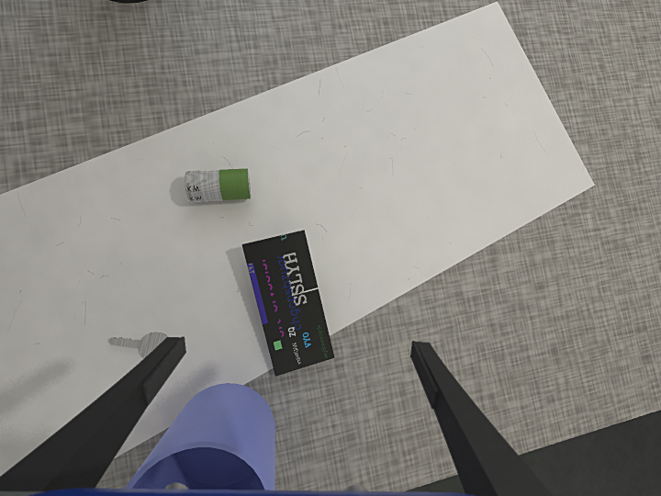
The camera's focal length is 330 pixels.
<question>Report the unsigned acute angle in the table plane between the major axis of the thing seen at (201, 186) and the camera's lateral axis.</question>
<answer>6°</answer>
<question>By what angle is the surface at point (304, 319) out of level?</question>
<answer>9°</answer>
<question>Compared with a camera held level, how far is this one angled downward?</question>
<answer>79°</answer>
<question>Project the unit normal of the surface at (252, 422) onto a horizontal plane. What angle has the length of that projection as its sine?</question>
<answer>90°</answer>
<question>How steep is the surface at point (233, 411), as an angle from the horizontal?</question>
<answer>90°</answer>
